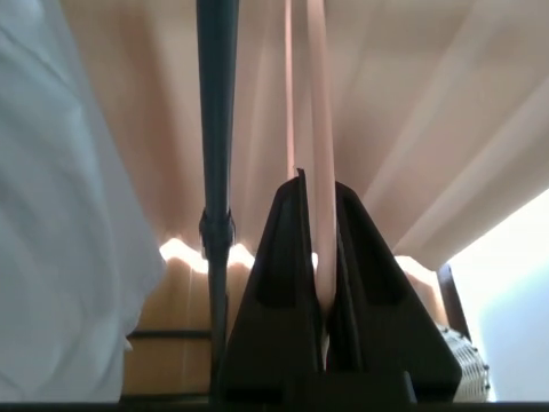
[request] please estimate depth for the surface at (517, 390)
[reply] 86 cm from the camera.
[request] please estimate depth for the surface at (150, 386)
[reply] 92 cm from the camera.
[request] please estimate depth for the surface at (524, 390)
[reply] 85 cm from the camera.
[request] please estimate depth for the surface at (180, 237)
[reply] 106 cm from the camera.
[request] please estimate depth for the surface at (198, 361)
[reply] 96 cm from the camera.
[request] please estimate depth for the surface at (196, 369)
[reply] 95 cm from the camera.
